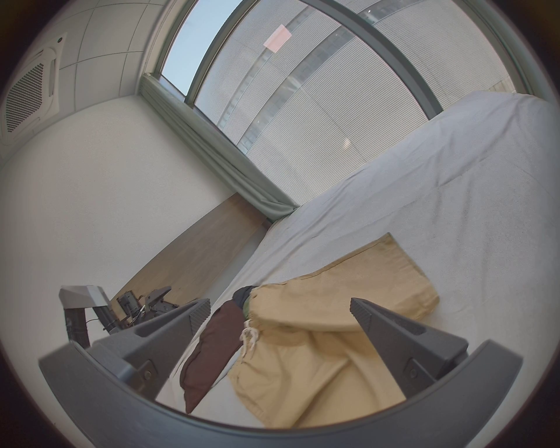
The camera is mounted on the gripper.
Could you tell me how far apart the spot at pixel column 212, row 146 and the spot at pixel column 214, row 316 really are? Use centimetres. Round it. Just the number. 133
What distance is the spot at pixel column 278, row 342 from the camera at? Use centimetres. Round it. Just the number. 29
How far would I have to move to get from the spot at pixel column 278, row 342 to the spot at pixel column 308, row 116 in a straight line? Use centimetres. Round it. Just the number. 130
